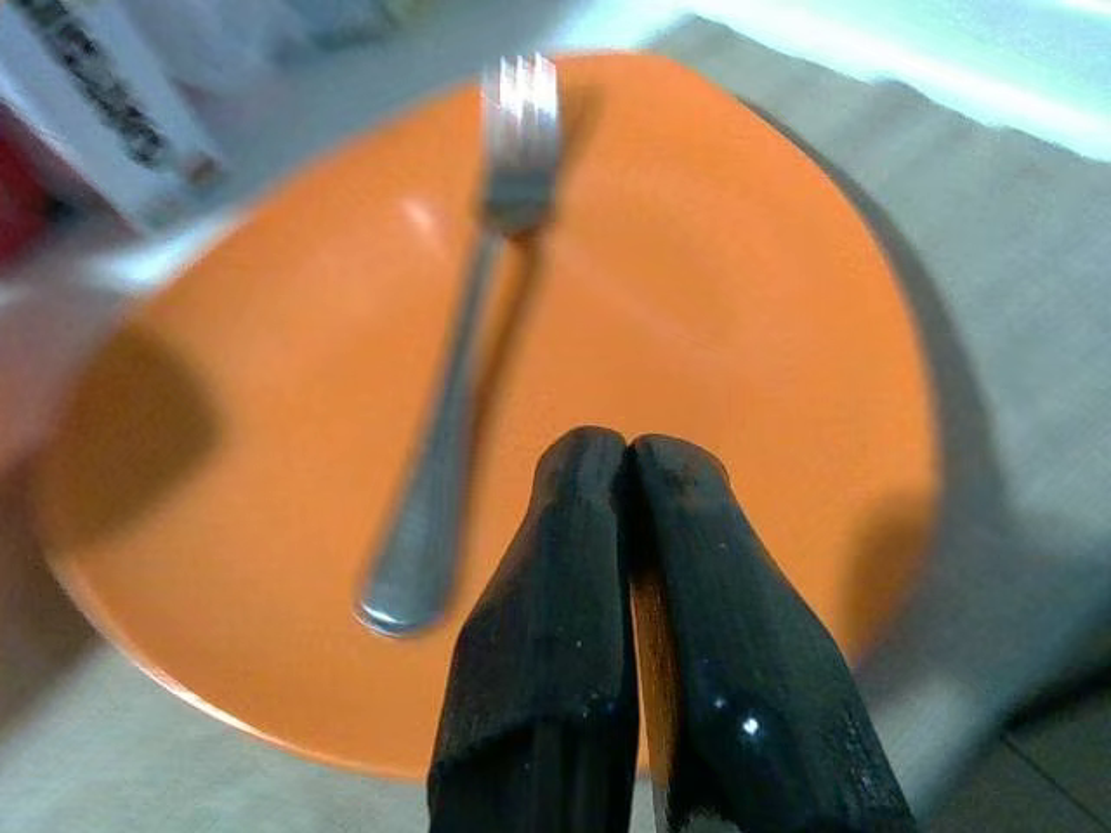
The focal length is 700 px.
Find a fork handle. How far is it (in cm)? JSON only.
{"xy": [407, 585], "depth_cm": 16.7}
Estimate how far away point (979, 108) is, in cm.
22.4
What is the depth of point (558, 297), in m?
0.213
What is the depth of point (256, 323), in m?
0.232
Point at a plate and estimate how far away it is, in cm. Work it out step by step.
Location: (707, 299)
Edge pixels: (44, 537), (904, 306)
Span in pixels = sqrt((904 - 44)^2 + (537 - 306)^2) = 890 px
True span: about 23.5 cm
Distance from the camera = focal length * true span / span in pixels = 700 * 23.5 / 890 = 18.5 cm
